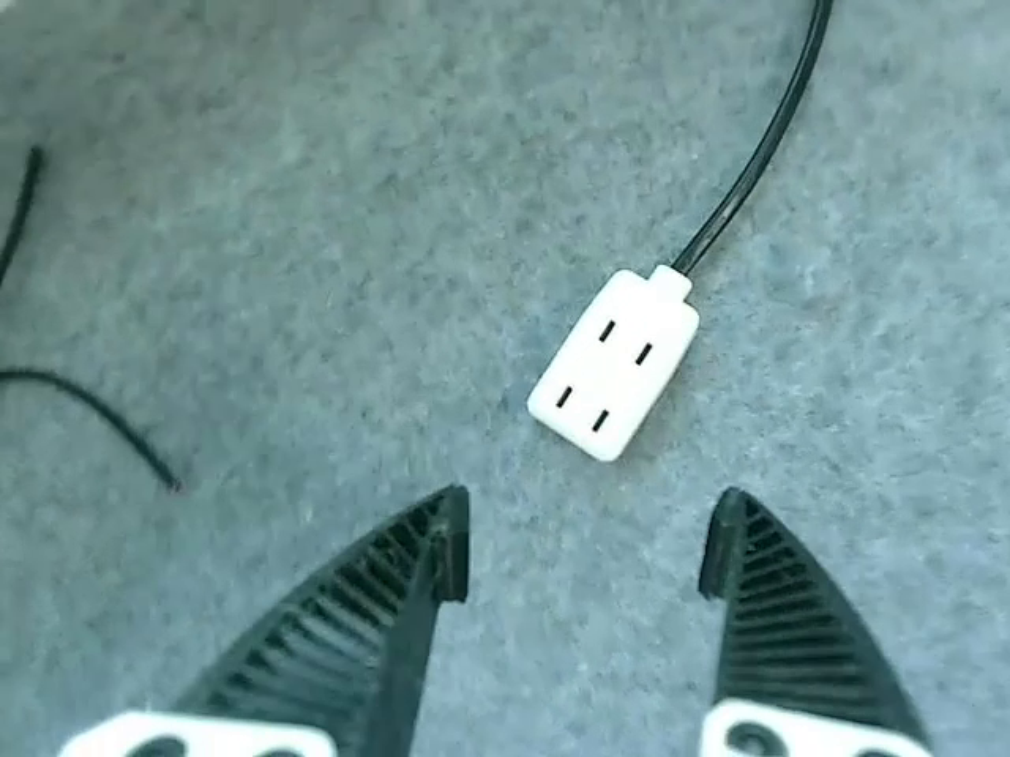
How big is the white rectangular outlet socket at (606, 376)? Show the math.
Physical size ≈ 5.7 cm
Endpoints: (566, 439), (674, 272)
Size in the image = sqrt((674 - 566)^2 + (439 - 272)^2) = 199 px
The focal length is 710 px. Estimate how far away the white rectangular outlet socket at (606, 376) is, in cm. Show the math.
Depth = focal length * physical size / size in the image = 710 * 5.7 / 199 = 20.3 cm
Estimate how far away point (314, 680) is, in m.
0.083
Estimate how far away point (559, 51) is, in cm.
23.5
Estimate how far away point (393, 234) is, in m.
0.242
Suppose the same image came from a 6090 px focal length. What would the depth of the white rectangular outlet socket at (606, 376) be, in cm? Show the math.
Depth = focal length * physical size / size in the image = 6090 * 5.7 / 199 = 174.4 cm
